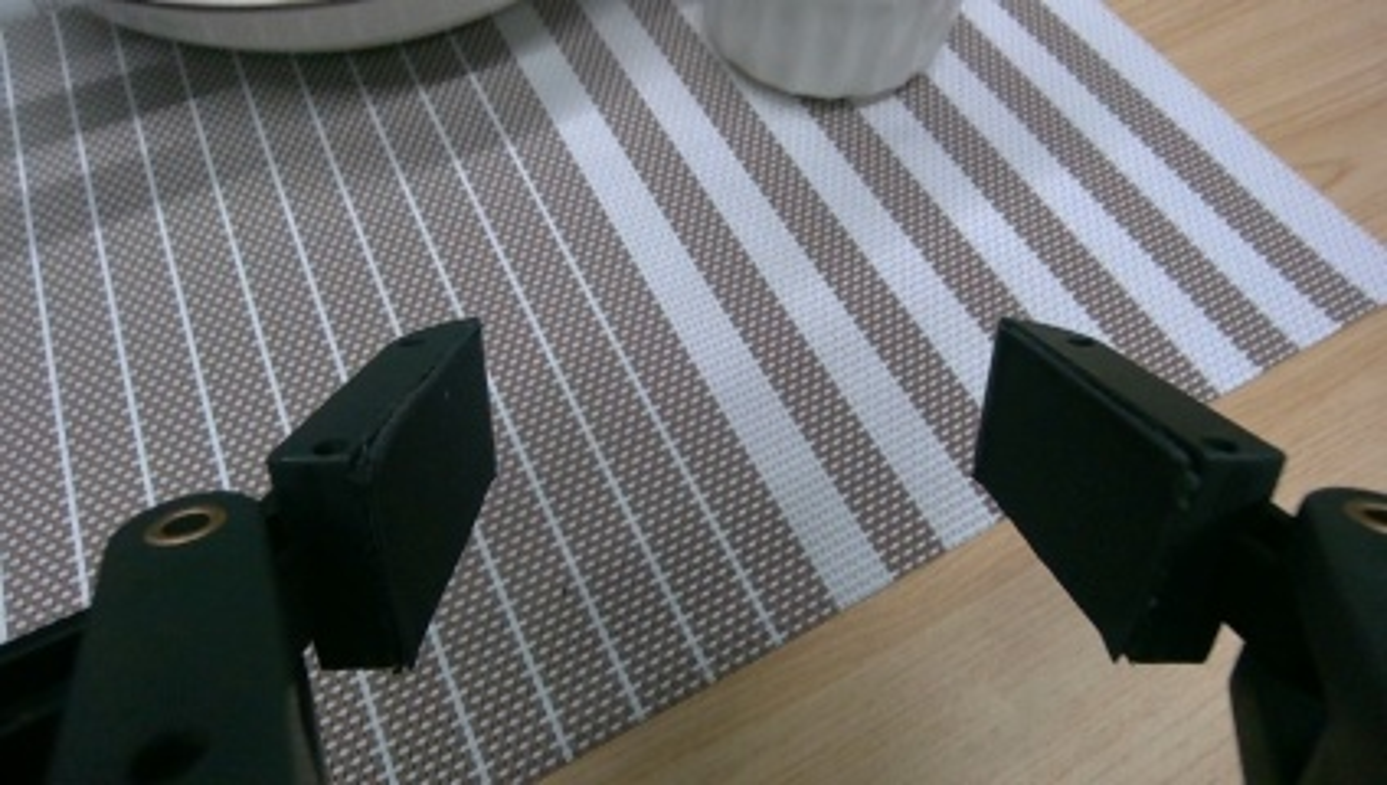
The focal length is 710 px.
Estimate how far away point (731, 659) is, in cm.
11.9
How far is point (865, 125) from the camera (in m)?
0.17
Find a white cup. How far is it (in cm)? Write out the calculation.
Pixel: (822, 47)
Endpoints: (718, 49), (940, 49)
Size in the image = 940 - 718 = 222 px
True size ≈ 5.4 cm
Depth = focal length * true size / size in the image = 710 * 5.4 / 222 = 17.3 cm
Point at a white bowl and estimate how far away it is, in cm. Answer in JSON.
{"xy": [345, 31], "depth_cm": 15.2}
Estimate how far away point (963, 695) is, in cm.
11.7
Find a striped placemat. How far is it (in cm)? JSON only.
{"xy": [737, 260], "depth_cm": 15.4}
